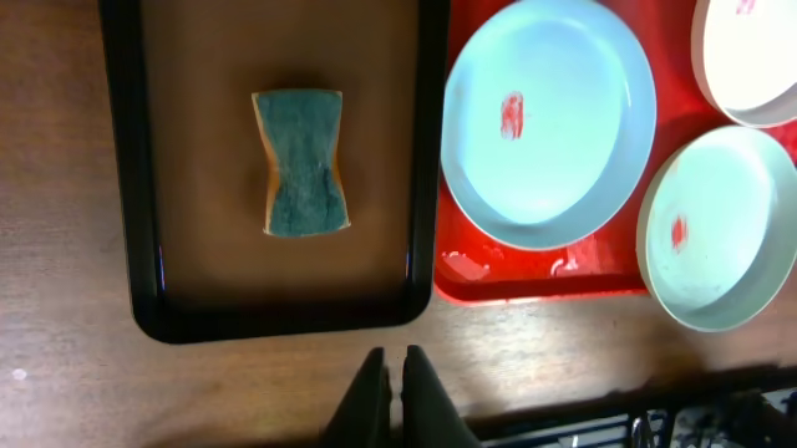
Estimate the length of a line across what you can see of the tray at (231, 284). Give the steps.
Real span: about 18.9 cm
Edge pixels: (118, 171), (437, 171)
Apparent span = 437 - 118 = 319 px
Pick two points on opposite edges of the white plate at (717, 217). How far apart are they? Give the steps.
Real span: about 18.3 cm
Edge pixels: (717, 130), (717, 330)
Apparent span = 330 - 130 = 200 px
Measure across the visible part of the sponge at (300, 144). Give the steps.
Real span: about 8.8 cm
Edge pixels: (296, 89), (309, 234)
Apparent span = sqrt((309 - 296)^2 + (234 - 89)^2) = 146 px
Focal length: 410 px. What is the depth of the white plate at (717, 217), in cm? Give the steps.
Depth = focal length * real span / apparent span = 410 * 18.3 / 200 = 37.5 cm
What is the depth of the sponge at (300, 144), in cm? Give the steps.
Depth = focal length * real span / apparent span = 410 * 8.8 / 146 = 24.7 cm
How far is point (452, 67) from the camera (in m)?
0.274
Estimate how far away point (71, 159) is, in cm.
24.3
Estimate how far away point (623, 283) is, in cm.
36.9
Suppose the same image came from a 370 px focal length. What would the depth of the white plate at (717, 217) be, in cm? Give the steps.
Depth = focal length * real span / apparent span = 370 * 18.3 / 200 = 33.9 cm
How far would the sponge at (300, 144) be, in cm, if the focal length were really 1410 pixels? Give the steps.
Depth = focal length * real span / apparent span = 1410 * 8.8 / 146 = 85.0 cm
